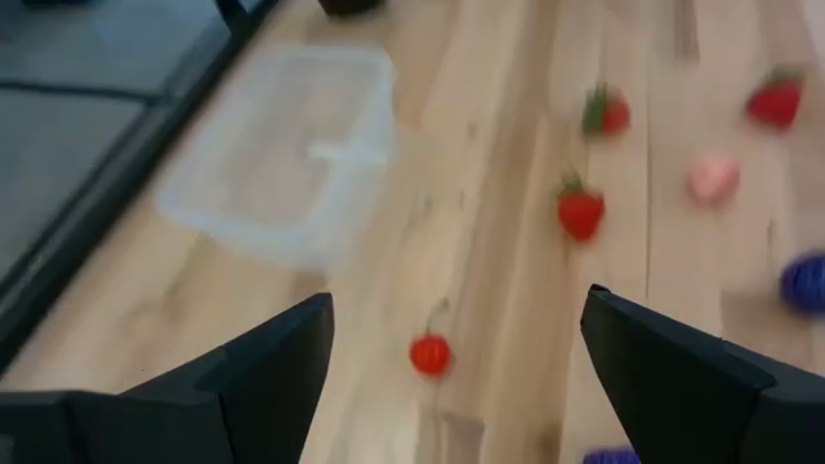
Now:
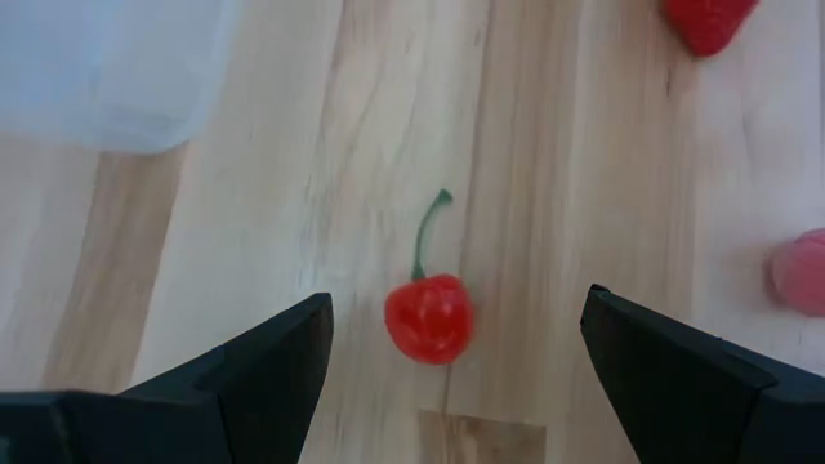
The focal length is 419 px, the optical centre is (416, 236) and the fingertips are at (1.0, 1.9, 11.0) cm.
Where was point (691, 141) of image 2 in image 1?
[576, 283]
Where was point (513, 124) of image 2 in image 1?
[483, 270]
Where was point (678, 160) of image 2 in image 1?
[568, 292]
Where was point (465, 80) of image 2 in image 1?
[462, 249]
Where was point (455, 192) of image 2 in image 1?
[451, 300]
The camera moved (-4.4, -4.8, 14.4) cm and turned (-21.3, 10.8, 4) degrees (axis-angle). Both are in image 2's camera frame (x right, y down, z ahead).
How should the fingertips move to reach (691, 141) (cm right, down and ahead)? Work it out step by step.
In image 1: (576, 283)
Lens distortion: small
Corrected for the turn = (576, 283) rotated by (21.3, -10.8, -4) degrees = (491, 117)
Disparity in x = 491 - 691 = -200 px
Pixels from centre = 491 - 416 = 75 px
Depth = (focal length * move right - pixels from centre * move ahead) / disparity = (419 * (-4.4) - 75 * 14.4) / (-200) = (-1843.6 - 1080) / (-200) = -2923.6 / (-200) = 14.6 cm
Right of the camera = (x - centre x) * depth / focal length = (691 - 416) * 14.6 / 419 = 9.6 cm
Down from the camera = (y - centre y) * depth / focal length = (141 - 236) * 14.6 / 419 = -3.3 cm
From the fingertips = (right, down, depth) - fingertips = (9.6, -3.3, 14.6) - (1.0, 1.9, 11.0) = (8.6, -5.2, 3.6) cm
Is that point where the fingertips would close? no
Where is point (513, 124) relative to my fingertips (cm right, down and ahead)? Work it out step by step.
In image 1: (483, 270)
Lens distortion: small
Corrected for the turn = (483, 270) rotated by (21.3, -10.8, -4) degrees = (400, 109)
Disparity in x = 400 - 513 = -113 px
Pixels from centre = 400 - 416 = -16 px
Depth = (focal length * move right - pixels from centre * move ahead) / disparity = (419 * (-4.4) - (-16) * 14.4) / (-113) = (-1843.6 - (-230.4)) / (-113) = -1613.2 / (-113) = 14.3 cm
Right of the camera = (x - centre x) * depth / focal length = (513 - 416) * 14.3 / 419 = 3.3 cm
Down from the camera = (y - centre y) * depth / focal length = (124 - 236) * 14.3 / 419 = -3.8 cm
From the fingertips = (right, down, depth) - fingertips = (3.3, -3.8, 14.3) - (1.0, 1.9, 11.0) = (2.3, -5.7, 3.3) cm
Is that point where the fingertips would close? no
